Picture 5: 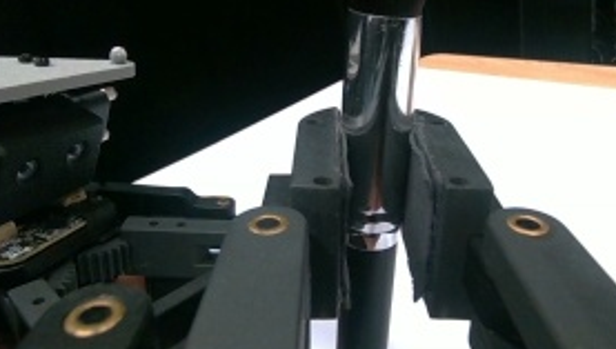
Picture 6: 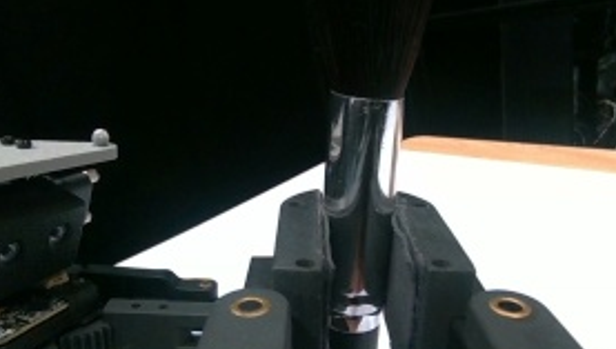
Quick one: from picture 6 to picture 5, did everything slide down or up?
up

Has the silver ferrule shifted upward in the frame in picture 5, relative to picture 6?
yes

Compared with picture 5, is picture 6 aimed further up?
yes

